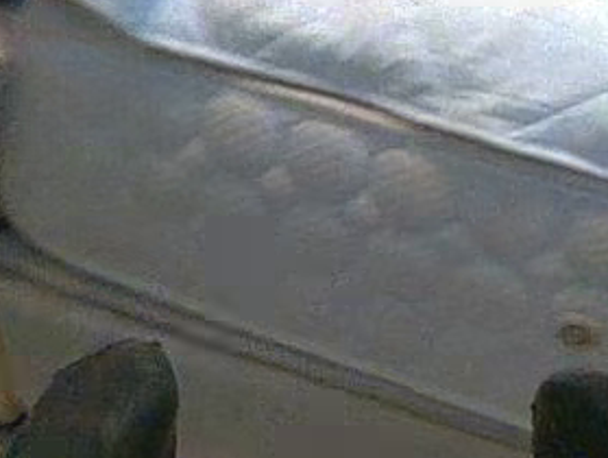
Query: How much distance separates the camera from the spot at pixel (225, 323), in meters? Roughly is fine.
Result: 0.76 m
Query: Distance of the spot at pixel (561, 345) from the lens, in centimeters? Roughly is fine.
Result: 62 cm
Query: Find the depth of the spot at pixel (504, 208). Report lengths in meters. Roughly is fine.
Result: 0.60 m
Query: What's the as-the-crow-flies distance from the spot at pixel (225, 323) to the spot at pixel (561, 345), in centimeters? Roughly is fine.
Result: 29 cm
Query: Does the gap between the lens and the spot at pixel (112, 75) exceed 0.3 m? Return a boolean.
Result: true
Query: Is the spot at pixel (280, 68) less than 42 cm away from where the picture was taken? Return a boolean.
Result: false
